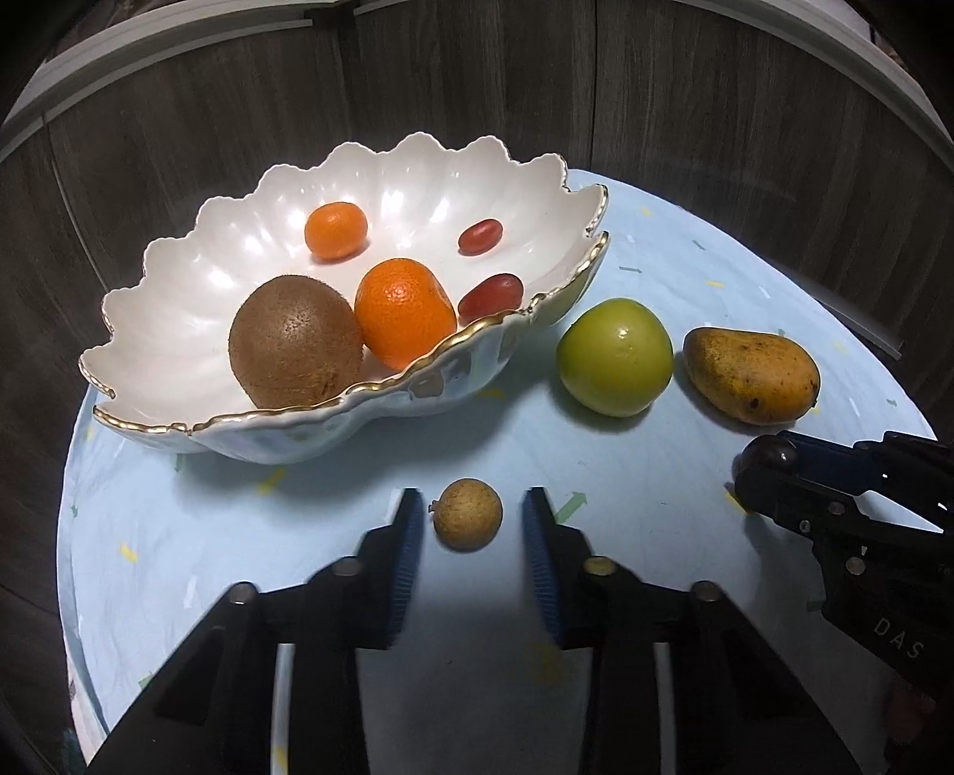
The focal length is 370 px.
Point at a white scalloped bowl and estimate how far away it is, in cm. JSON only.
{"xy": [179, 334], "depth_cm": 16.6}
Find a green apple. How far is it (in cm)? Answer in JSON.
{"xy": [616, 355], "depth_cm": 12.0}
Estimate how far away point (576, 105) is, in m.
0.317
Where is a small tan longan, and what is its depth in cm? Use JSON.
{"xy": [467, 513], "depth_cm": 10.8}
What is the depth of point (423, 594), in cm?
10.7
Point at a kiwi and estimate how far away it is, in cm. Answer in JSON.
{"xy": [297, 349], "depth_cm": 10.5}
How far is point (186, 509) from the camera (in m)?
0.121
